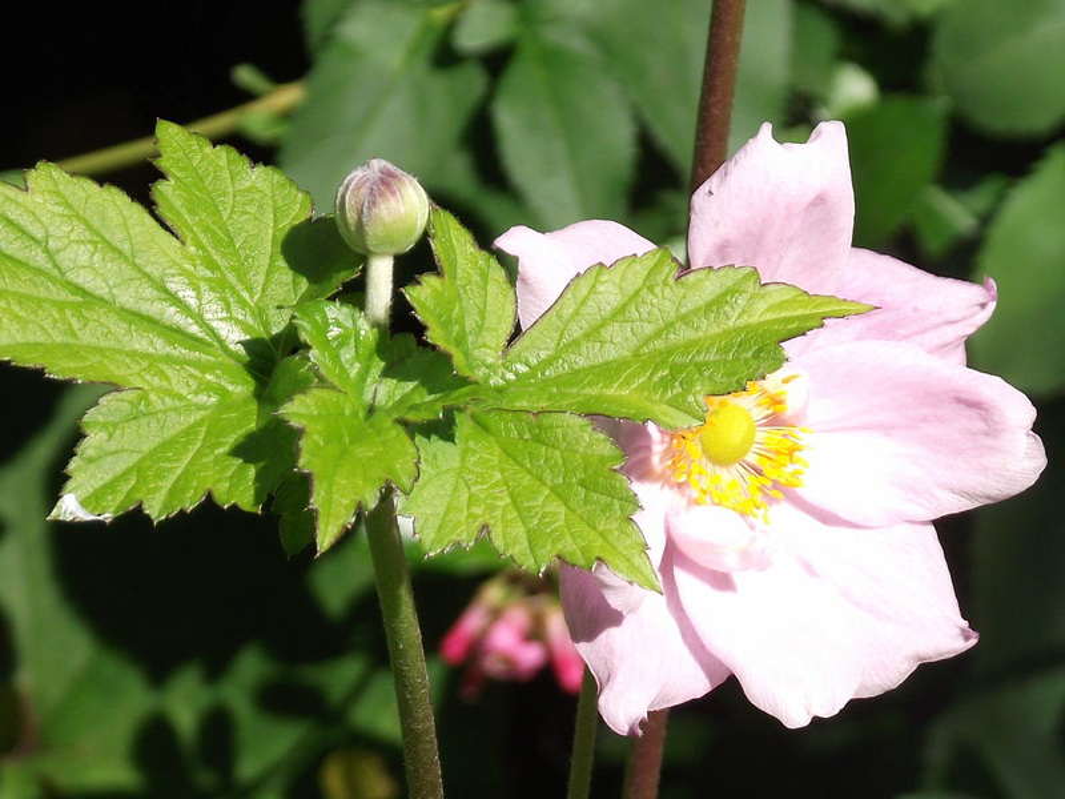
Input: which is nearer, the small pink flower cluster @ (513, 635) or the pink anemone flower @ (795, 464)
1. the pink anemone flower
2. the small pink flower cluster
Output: 1. the pink anemone flower
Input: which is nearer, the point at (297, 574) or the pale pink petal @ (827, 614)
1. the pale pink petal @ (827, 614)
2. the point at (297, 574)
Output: 1. the pale pink petal @ (827, 614)
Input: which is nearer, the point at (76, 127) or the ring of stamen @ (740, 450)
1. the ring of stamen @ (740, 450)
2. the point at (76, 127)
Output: 1. the ring of stamen @ (740, 450)
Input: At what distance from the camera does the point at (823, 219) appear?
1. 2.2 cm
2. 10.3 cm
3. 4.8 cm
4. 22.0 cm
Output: 4. 22.0 cm
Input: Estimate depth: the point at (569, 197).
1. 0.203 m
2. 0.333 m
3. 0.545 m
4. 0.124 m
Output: 2. 0.333 m
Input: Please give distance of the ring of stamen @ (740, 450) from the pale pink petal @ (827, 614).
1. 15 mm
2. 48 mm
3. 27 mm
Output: 3. 27 mm
